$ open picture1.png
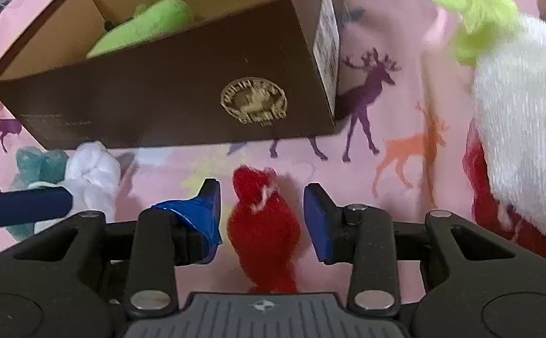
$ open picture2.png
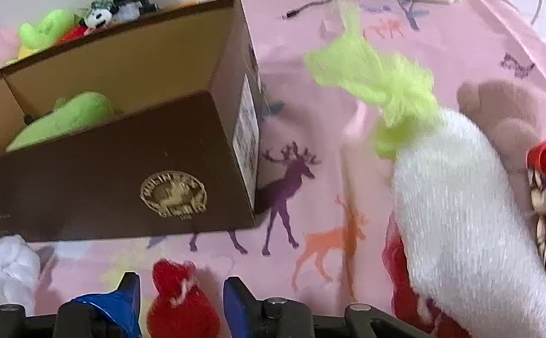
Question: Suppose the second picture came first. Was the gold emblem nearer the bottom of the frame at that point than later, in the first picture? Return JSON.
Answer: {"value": "yes"}

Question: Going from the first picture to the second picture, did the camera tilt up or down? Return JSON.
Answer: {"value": "up"}

